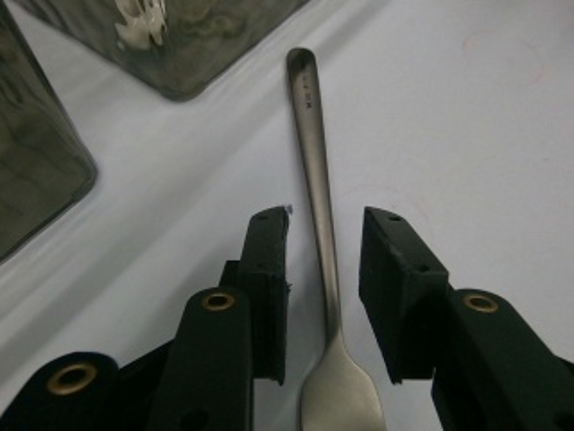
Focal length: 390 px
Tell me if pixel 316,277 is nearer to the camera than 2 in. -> No
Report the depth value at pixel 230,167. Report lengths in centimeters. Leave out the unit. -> 14.6
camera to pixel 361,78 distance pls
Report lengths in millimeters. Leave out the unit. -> 173
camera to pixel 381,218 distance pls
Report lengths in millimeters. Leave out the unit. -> 93
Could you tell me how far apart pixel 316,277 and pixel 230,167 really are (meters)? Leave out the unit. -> 0.052
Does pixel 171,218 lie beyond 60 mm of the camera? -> Yes
